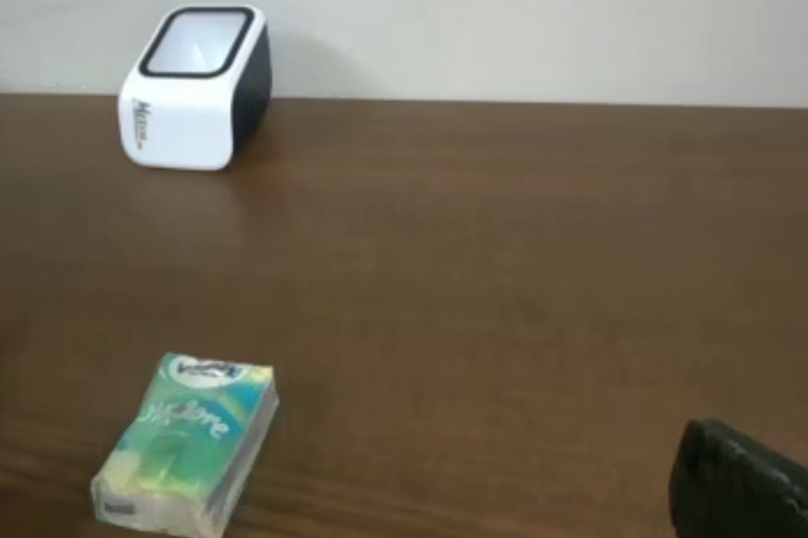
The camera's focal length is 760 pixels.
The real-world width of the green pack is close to 50 millimetres.
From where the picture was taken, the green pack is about 276 millimetres away.
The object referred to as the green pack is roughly 71 millimetres long.
